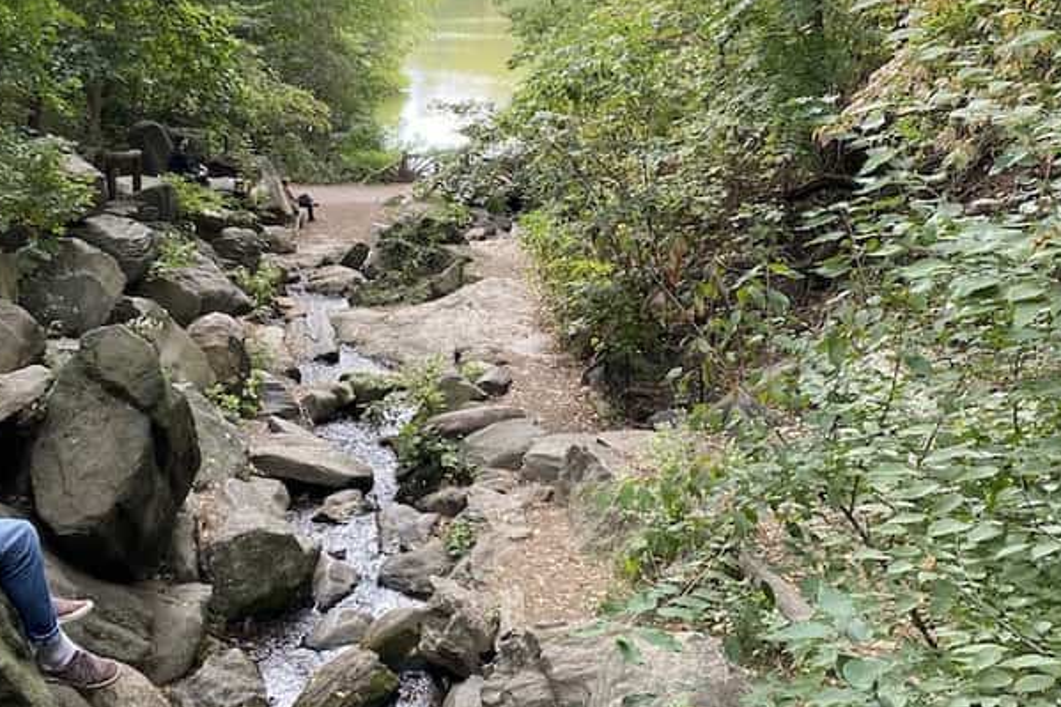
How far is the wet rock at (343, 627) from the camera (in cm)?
594.1
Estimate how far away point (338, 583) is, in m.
6.461
